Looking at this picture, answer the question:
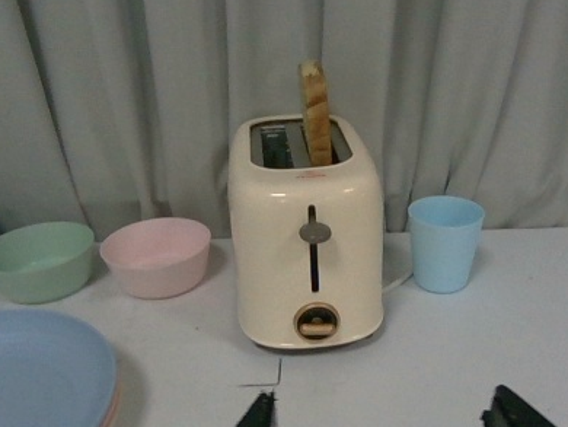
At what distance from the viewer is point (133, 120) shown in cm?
65.4

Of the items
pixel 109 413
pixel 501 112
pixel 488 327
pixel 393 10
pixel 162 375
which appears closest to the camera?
pixel 109 413

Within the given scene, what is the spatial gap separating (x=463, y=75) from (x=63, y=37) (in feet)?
1.37

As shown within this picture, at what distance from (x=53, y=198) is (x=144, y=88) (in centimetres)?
18.2

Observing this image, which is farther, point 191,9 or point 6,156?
point 6,156

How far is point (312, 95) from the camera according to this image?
51.6 centimetres

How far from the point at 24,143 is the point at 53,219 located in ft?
0.33

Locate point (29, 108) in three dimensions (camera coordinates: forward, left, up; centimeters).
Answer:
(65.1, 27.5, 11.2)

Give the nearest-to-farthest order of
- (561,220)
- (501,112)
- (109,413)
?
1. (109,413)
2. (501,112)
3. (561,220)

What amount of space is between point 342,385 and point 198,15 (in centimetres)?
38.7

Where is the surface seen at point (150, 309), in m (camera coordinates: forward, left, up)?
(0.607, 0.139, -0.101)

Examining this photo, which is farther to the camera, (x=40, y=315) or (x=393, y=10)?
(x=393, y=10)

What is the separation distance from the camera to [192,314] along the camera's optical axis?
0.59 meters

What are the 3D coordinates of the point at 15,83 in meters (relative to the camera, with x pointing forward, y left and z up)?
(0.637, 0.283, 0.135)

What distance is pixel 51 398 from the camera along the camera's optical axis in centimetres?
47.5

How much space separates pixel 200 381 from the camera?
1.627 feet

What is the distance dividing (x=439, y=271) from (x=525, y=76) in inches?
9.08

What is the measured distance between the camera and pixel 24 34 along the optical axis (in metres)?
0.62

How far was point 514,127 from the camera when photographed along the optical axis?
65.0 cm

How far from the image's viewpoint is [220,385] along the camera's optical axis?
19.19 inches

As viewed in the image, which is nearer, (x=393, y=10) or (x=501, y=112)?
(x=393, y=10)

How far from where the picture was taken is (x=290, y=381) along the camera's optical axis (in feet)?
1.59

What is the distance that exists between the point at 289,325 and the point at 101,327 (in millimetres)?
210
